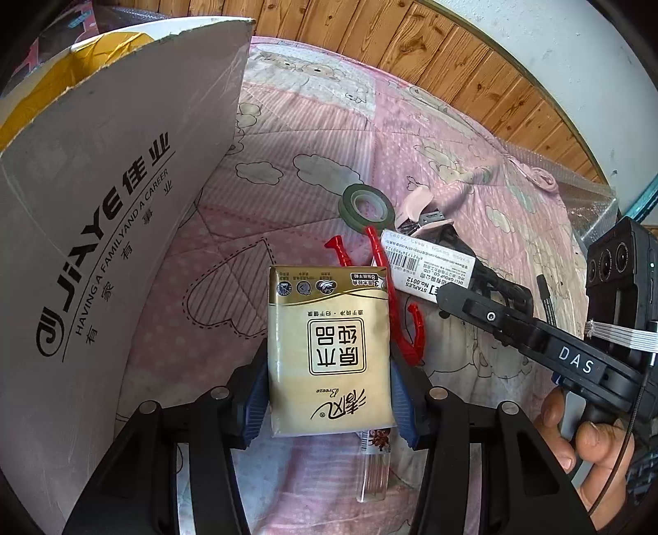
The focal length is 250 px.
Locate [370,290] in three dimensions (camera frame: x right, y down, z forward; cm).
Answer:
(1.8, 0.5, 10.7)

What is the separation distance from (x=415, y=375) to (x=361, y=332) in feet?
0.093

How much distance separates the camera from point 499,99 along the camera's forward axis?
369 mm

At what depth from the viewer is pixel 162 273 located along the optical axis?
0.135 metres

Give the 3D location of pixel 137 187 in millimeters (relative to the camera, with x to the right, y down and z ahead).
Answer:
(-84, -40, 82)

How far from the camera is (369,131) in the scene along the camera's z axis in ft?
0.904

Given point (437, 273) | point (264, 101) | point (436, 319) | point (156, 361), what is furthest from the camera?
point (264, 101)

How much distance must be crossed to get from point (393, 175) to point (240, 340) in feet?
0.716

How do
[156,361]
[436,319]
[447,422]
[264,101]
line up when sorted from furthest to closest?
[264,101] → [436,319] → [156,361] → [447,422]

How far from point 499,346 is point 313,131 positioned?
290 millimetres

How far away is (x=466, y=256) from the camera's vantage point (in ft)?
0.500

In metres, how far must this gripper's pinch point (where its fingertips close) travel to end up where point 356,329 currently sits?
0.035

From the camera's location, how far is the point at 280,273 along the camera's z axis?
0.107 m

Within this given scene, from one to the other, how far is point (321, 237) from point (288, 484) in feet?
0.544

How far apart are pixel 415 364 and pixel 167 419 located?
147 mm

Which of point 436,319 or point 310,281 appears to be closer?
point 310,281

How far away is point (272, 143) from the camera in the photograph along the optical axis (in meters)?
0.212

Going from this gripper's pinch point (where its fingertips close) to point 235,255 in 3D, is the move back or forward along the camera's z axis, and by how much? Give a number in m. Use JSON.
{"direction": "forward", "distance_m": 0.026}

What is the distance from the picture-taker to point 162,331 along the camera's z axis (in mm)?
122

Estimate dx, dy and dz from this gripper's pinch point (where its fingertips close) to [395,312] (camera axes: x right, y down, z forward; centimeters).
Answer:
(4.6, -1.2, 3.7)

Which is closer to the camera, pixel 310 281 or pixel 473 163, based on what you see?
pixel 310 281

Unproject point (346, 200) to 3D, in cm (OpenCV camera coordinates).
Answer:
(1.5, -6.3, 19.7)

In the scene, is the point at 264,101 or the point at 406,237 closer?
the point at 406,237

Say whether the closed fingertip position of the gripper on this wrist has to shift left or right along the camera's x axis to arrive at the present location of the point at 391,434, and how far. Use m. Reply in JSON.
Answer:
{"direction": "right", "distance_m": 0.040}

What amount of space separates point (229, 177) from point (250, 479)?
0.690ft

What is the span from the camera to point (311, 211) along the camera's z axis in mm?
191

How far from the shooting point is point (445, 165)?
0.996 feet
